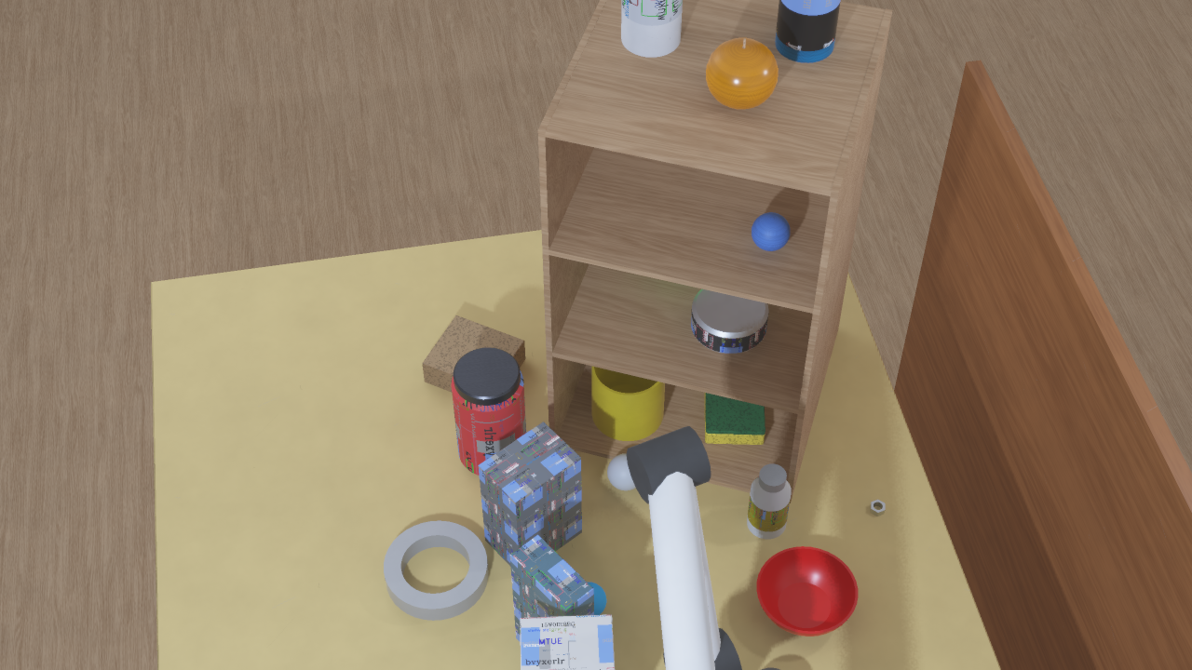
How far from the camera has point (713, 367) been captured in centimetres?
183.2

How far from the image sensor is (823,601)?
6.018 feet

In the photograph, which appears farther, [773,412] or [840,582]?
[773,412]

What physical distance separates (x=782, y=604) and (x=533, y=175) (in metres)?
1.740

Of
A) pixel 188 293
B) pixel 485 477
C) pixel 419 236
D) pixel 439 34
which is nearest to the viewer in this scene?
pixel 485 477

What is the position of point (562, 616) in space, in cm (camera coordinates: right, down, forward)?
(-3.3, 27.4, 162.5)

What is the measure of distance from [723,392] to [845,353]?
31.4cm

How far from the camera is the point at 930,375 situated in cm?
245.6

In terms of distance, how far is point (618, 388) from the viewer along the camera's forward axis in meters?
2.019

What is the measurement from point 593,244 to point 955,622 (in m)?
0.576

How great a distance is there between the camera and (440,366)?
6.588ft

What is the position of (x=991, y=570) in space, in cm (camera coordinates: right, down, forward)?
(54.8, 32.7, 231.3)

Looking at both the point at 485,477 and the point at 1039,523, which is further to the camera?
the point at 1039,523

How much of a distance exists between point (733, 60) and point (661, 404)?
520mm

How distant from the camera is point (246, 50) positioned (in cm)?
367.7

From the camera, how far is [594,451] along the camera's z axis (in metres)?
1.963

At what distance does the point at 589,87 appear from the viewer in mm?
1634

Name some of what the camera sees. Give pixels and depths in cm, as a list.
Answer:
- can (728, 322): 182.8 cm
